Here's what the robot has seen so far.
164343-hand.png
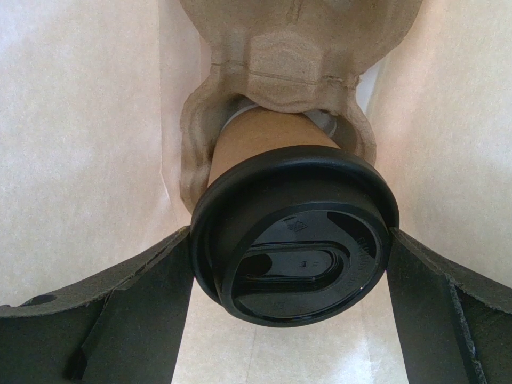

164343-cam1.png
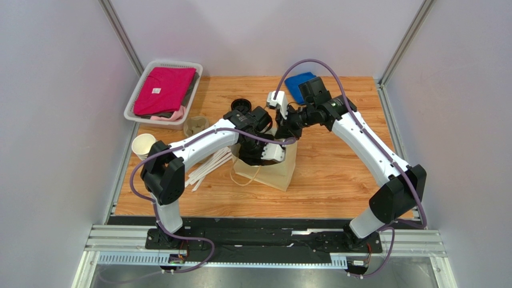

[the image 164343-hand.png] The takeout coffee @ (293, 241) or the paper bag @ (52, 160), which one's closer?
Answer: the takeout coffee
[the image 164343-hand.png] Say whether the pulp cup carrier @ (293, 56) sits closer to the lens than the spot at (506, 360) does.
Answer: nope
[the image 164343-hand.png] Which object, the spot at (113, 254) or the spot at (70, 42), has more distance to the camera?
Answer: the spot at (113, 254)
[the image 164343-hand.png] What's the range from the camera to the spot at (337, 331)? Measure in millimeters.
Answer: approx. 309 mm
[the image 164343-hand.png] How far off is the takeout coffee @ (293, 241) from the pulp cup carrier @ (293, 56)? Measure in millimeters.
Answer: approx. 96 mm
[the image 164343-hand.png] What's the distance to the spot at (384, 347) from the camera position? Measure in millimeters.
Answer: approx. 313 mm
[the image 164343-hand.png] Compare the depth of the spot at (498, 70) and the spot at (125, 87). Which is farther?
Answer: the spot at (125, 87)
